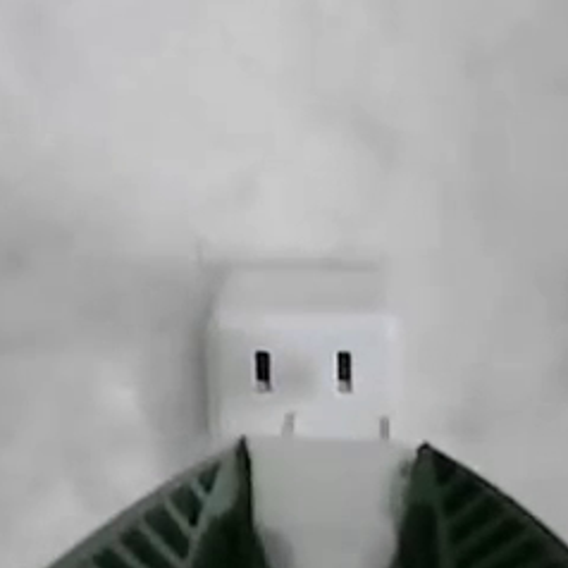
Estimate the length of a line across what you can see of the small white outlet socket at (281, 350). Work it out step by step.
Real size: about 3.2 cm
Opposite edges: (199, 350), (394, 350)
Size in pixels = 394 - 199 = 195 px
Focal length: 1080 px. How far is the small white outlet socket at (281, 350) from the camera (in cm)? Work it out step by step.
Depth = focal length * real size / size in pixels = 1080 * 3.2 / 195 = 17.7 cm
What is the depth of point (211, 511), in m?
0.12
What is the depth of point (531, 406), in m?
0.18
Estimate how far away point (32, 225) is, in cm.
16.9
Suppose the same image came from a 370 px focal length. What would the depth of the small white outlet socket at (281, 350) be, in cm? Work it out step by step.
Depth = focal length * real size / size in pixels = 370 * 3.2 / 195 = 6.1 cm
